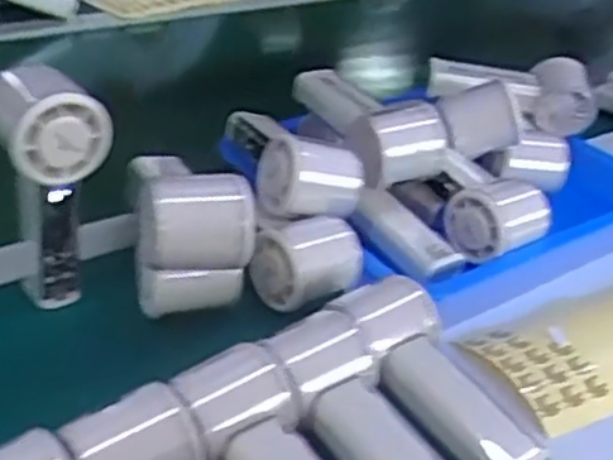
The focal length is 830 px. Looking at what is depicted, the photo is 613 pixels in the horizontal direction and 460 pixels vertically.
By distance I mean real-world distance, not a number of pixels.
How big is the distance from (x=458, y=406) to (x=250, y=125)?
0.29m

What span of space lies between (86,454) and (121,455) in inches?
0.65

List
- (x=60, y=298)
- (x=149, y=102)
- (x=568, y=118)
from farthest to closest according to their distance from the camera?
(x=149, y=102), (x=568, y=118), (x=60, y=298)

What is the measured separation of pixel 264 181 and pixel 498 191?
7.22 inches

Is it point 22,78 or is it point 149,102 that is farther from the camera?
point 149,102

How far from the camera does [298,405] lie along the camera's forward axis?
17.56 inches

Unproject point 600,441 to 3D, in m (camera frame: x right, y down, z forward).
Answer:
(0.180, 0.130, 0.512)

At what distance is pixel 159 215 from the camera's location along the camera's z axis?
477mm

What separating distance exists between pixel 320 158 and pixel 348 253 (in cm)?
7.2

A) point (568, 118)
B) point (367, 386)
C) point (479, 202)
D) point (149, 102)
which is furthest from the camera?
point (149, 102)

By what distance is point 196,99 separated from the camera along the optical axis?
1051 millimetres

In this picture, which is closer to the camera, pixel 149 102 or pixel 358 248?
pixel 358 248

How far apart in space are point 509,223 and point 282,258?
0.632 feet

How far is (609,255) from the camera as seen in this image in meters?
0.69

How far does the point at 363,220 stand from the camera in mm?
604

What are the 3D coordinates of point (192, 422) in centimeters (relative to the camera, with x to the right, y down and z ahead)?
(-5.7, 9.6, 41.3)

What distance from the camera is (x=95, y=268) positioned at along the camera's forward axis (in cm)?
58.1

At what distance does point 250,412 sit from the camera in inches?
17.02

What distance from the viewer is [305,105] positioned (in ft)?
2.40

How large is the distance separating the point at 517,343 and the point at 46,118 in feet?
1.09

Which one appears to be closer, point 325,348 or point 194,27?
point 325,348

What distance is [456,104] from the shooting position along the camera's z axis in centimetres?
71.1

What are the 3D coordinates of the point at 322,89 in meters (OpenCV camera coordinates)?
(0.014, -0.120, 0.705)
